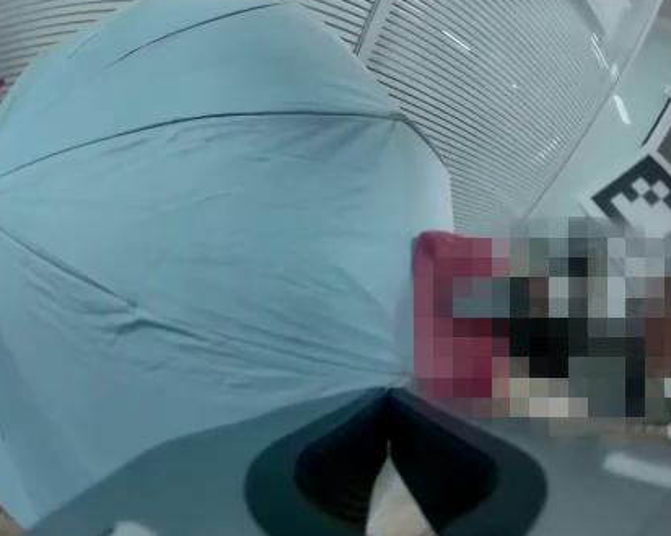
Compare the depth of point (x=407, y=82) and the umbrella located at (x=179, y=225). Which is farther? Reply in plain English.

That's point (x=407, y=82).

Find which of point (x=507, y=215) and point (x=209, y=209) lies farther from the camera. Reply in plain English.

I'd go with point (x=507, y=215).

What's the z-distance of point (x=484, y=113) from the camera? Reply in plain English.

It's 26.2 in away.

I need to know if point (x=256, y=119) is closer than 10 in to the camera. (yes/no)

Yes.

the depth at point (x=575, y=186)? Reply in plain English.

Depth: 37.4 in.

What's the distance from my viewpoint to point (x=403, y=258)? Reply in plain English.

Maybe 7.6 in.

